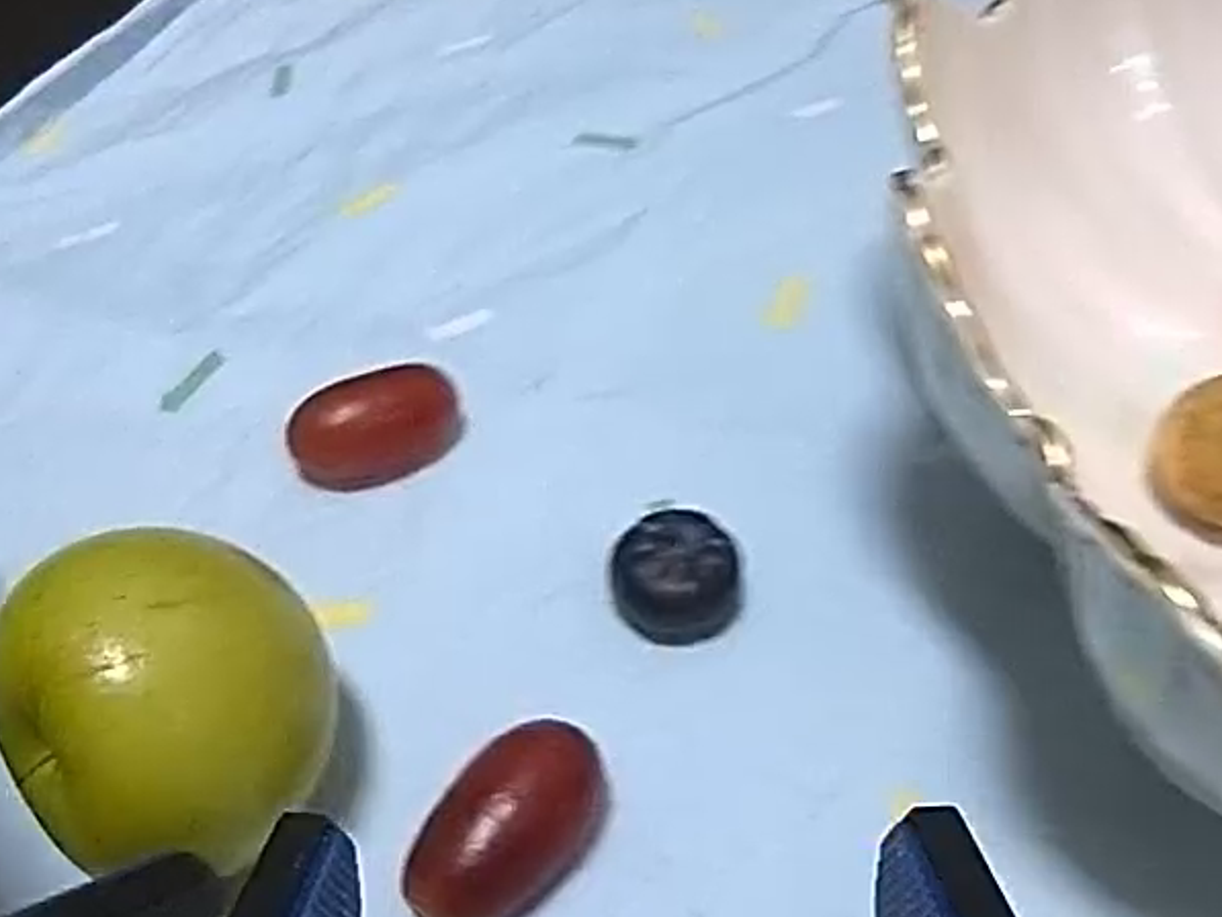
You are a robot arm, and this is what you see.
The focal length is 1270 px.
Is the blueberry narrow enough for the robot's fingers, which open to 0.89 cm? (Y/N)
N
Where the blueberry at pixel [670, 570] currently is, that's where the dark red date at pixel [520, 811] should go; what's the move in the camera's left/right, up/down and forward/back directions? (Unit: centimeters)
right: 2.1, up: 3.0 and forward: 3.1
